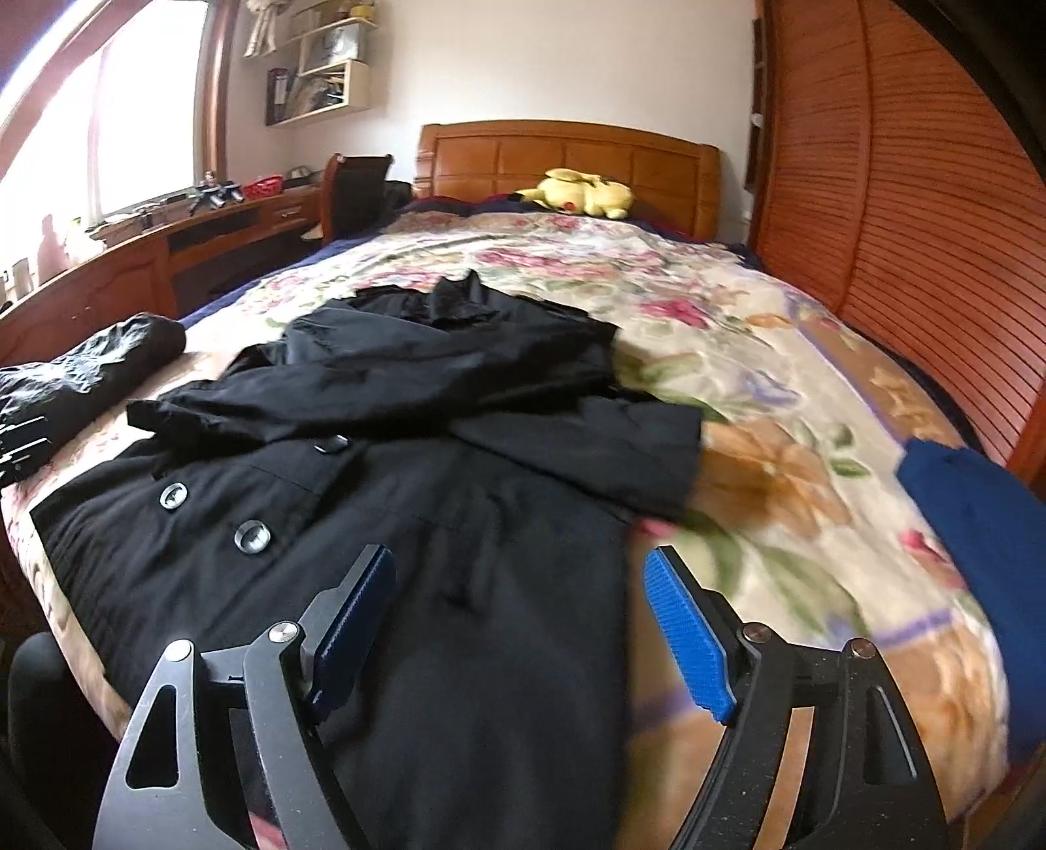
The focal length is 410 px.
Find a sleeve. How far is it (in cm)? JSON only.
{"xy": [626, 452], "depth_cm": 26.9}
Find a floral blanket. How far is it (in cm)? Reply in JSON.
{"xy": [804, 526], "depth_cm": 24.7}
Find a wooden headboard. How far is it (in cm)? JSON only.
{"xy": [477, 161], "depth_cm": 152.3}
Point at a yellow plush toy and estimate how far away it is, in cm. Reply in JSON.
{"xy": [564, 190], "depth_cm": 137.7}
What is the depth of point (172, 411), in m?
0.250
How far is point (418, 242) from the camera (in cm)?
109.0
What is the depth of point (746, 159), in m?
1.347
